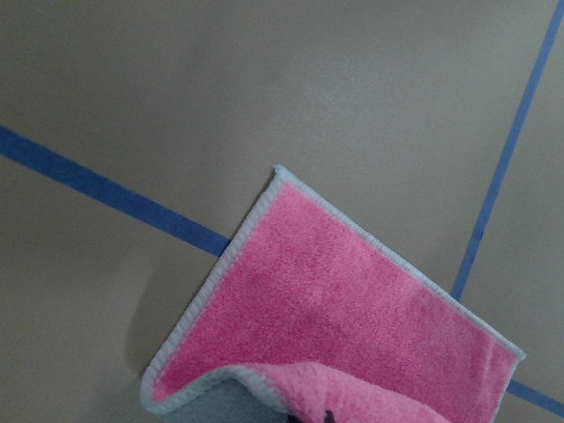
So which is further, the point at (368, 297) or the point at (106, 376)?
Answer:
the point at (368, 297)
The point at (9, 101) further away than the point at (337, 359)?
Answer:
no
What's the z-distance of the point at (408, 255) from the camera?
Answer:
approx. 255 millimetres
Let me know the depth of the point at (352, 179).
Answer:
approx. 234 millimetres
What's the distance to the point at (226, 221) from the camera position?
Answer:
approx. 202 millimetres
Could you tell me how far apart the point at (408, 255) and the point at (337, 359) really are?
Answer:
approx. 77 millimetres
